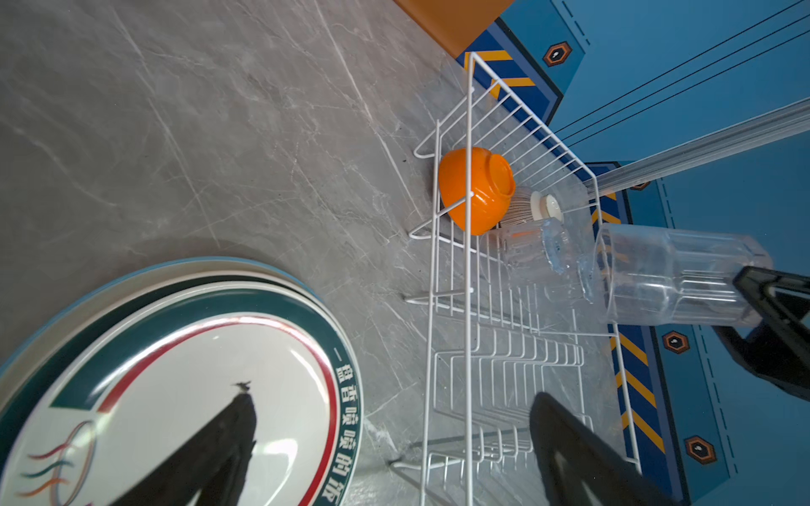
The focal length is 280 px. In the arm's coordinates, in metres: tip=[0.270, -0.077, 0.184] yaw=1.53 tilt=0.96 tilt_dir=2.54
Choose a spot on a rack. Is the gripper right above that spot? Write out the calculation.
Rack: pixel (504, 345)
Spot straight below the gripper: (266, 374)
Offset right in the picture ≈ 0.342 m
Offset up in the picture ≈ 0.017 m
Picture right, in the arm's axes = (cos(yaw), sin(yaw)) = (cos(1.53), sin(1.53)) = (0.041, 0.999)
Picture up, in the arm's axes = (-sin(yaw), cos(yaw)) = (-0.999, 0.041)
Move = offset right × picture right + offset up × picture up = 0.342 × (0.041, 0.999) + 0.017 × (-0.999, 0.041) = (-0.003, 0.342) m
New position = tip + move = (0.270, -0.077) + (-0.003, 0.342) = (0.267, 0.265) m
Length of the move = √((-0.003)² + 0.342²) = 0.342 m
Lined up (within 0.02 m)? 0.342 ≥ 0.02, so no
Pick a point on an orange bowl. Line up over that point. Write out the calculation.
Orange bowl: pixel (493, 181)
Spot straight below the gripper: (266, 374)
Offset right in the picture ≈ 0.217 m
Offset up in the picture ≈ 0.194 m
Picture right, in the arm's axes = (cos(yaw), sin(yaw)) = (cos(1.53), sin(1.53)) = (0.041, 0.999)
Picture up, in the arm's axes = (-sin(yaw), cos(yaw)) = (-0.999, 0.041)
Move = offset right × picture right + offset up × picture up = 0.217 × (0.041, 0.999) + 0.194 × (-0.999, 0.041) = (-0.185, 0.225) m
New position = tip + move = (0.270, -0.077) + (-0.185, 0.225) = (0.085, 0.148) m
Length of the move = √((-0.185)² + 0.225²) = 0.291 m
Lined up before the move (within 0.02 m)? 0.291 ≥ 0.02, so no
